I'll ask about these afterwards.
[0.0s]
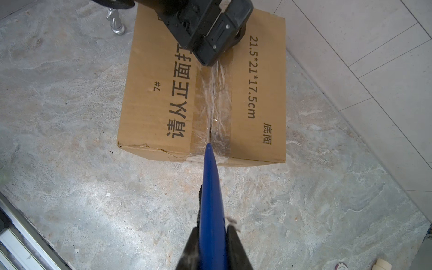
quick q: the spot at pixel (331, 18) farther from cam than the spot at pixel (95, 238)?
Yes.
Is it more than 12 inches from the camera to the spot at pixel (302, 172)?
Yes.
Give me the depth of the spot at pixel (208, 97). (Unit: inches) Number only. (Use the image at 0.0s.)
8.0
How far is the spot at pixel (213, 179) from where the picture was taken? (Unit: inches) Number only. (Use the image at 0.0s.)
3.8
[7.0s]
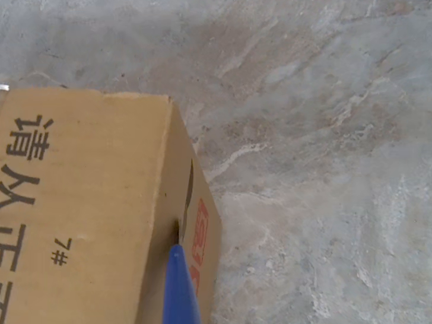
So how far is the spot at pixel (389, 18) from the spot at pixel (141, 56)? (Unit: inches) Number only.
9.4
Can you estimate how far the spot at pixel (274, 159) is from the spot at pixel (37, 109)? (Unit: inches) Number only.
9.0
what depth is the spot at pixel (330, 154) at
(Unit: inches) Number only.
14.4
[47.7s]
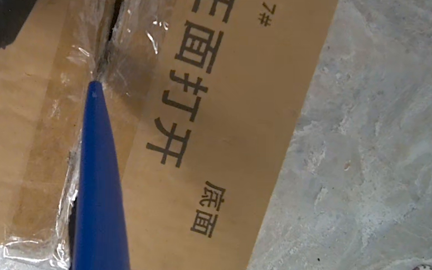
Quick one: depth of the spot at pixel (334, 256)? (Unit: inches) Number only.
19.2
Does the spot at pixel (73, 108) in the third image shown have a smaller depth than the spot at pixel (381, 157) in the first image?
Yes.
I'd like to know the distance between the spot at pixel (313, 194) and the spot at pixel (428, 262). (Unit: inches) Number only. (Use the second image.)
3.9
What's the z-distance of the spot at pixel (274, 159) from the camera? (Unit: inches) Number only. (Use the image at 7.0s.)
14.6
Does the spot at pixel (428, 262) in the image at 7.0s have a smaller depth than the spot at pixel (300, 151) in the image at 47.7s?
Yes.
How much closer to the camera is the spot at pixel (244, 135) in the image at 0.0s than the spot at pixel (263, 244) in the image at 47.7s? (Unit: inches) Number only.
9.7
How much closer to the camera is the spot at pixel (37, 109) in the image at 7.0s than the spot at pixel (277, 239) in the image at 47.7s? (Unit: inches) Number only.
10.5
